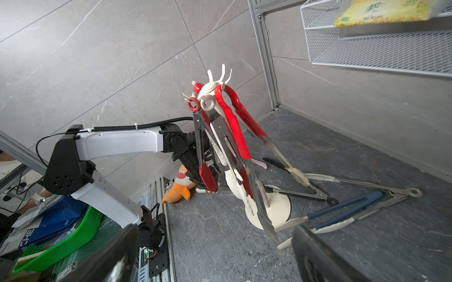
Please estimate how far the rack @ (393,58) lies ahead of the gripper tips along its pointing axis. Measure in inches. About 10.4 inches along the axis.
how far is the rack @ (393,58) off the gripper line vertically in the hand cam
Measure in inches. 3.4 inches up in the wrist view.
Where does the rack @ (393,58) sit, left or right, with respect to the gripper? I'm going with right.
